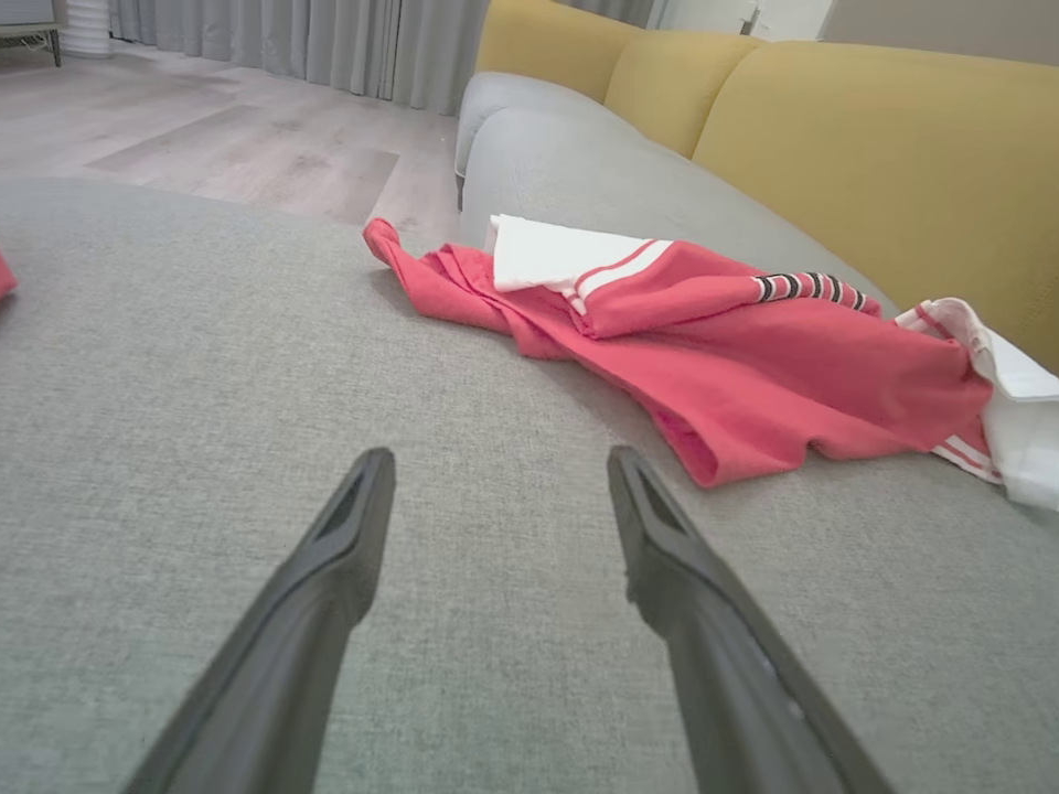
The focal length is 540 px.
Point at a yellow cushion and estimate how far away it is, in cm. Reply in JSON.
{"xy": [676, 64], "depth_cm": 174.9}
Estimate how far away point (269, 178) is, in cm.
159.2
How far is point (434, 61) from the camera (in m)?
3.12
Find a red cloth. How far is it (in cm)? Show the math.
Location: (759, 378)
Edges: (404, 287), (953, 432)
Span in pixels = √((953 − 404)² + (432 − 287)²) = 568 px
Physical span ≈ 28.2 cm
Distance from the camera = focal length × physical span / span in pixels = 540 × 28.2 / 568 = 26.8 cm
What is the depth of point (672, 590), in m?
0.08
